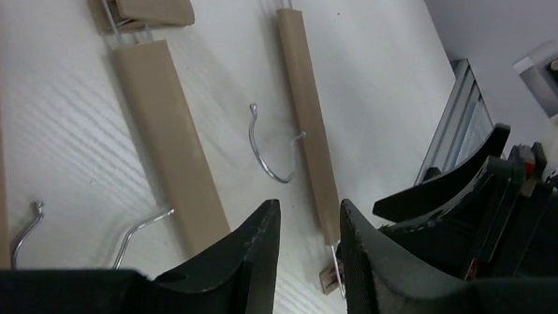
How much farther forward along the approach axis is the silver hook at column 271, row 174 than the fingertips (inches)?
~3.1 in
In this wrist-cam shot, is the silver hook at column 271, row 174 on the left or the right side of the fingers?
left
